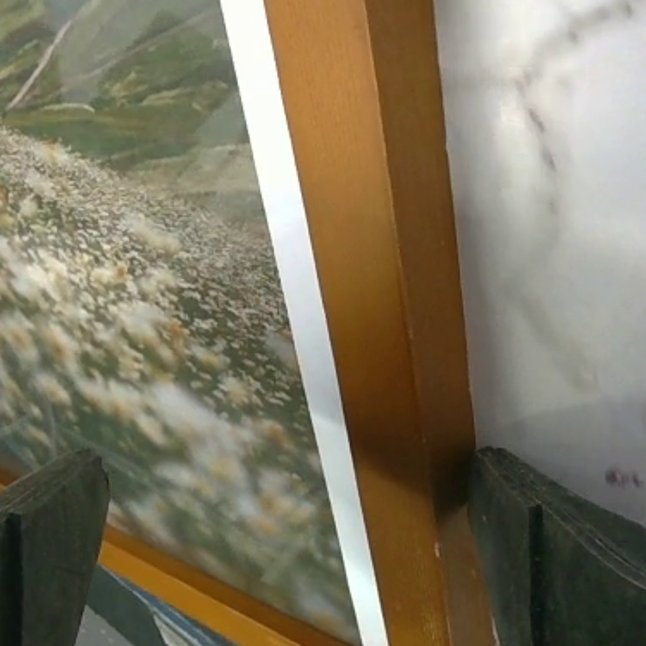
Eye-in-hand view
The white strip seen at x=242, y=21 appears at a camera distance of 12 centimetres.
